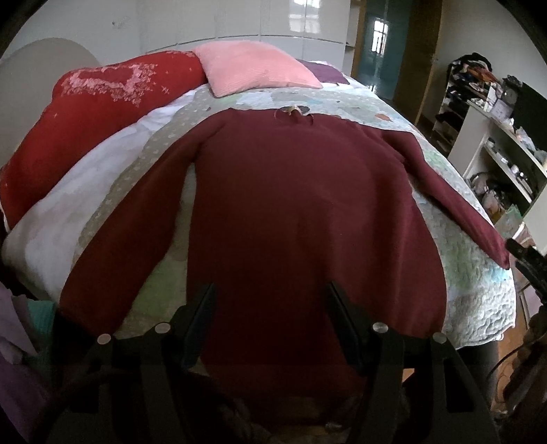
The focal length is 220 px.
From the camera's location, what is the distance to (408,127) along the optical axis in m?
0.52

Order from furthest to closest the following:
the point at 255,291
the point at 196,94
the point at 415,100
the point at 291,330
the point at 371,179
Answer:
the point at 415,100, the point at 196,94, the point at 371,179, the point at 255,291, the point at 291,330

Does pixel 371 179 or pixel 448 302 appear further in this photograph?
pixel 371 179

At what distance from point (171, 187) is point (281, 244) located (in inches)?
6.39

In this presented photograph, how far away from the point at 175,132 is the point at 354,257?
43.1cm

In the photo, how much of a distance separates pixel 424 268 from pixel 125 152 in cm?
54.5

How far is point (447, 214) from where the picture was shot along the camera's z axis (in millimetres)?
276

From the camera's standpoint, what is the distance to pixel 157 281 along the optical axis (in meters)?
0.20

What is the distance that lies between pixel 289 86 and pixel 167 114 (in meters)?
0.43

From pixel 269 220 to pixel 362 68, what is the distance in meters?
3.28

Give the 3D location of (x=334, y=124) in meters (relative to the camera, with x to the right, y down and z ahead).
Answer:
(0.133, -0.216, 0.425)

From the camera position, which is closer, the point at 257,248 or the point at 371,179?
the point at 257,248

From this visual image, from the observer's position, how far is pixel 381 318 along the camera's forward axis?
16.5cm

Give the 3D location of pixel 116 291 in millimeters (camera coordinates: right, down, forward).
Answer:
(-161, 70, 169)

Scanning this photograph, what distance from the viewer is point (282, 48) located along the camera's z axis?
1610mm

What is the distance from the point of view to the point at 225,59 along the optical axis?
56.6 centimetres

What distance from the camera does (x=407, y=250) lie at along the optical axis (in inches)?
8.51

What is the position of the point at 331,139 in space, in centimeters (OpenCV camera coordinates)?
(10.9, -15.5, 37.4)

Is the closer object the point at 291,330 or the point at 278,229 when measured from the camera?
the point at 291,330

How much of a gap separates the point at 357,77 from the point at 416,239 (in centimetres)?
321.3

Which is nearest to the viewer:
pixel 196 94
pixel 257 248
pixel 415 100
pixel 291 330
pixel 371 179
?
pixel 291 330

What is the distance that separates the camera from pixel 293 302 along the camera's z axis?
18.0 centimetres

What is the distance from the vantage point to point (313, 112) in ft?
1.65
